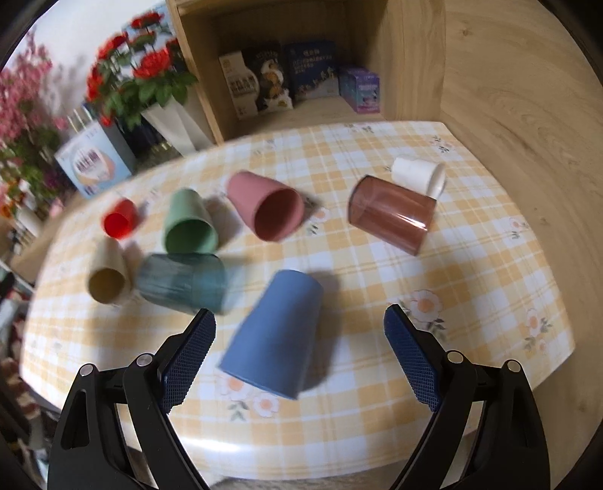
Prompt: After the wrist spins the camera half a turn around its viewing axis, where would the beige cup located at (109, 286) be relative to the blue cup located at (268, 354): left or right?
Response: right

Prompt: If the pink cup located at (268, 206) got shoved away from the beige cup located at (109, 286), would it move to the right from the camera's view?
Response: yes

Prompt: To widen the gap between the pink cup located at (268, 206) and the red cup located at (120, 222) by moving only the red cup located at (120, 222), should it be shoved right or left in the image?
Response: left

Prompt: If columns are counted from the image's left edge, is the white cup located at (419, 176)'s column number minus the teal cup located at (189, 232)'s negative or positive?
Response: positive

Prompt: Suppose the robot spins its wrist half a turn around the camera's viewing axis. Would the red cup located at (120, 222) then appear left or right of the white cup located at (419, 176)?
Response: right

